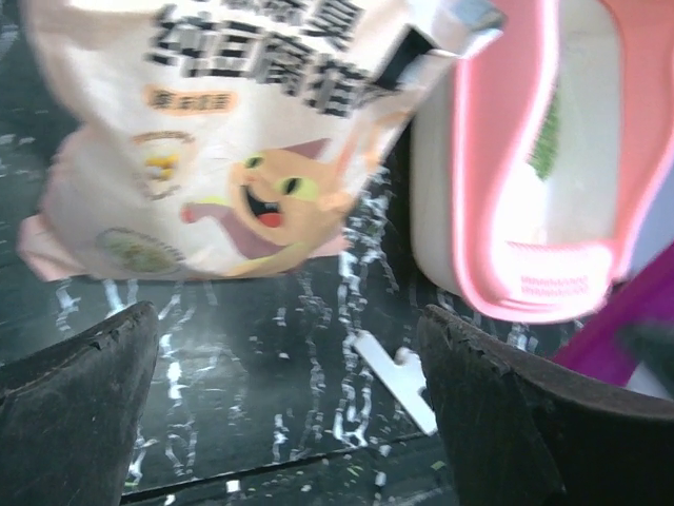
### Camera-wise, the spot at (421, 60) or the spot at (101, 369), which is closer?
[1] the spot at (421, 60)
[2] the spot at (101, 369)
[2] the spot at (101, 369)

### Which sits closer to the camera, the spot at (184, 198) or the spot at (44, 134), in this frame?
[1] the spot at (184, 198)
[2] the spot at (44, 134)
[1] the spot at (184, 198)

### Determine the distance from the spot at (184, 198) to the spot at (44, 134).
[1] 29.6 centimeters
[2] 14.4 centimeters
[2] 14.4 centimeters

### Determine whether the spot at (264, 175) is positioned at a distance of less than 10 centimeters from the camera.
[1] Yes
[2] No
[2] No

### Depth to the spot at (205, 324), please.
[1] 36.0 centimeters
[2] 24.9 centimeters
[1] 36.0 centimeters

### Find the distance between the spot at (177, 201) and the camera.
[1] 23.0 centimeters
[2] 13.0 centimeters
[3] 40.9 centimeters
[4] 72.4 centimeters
[1] 23.0 centimeters

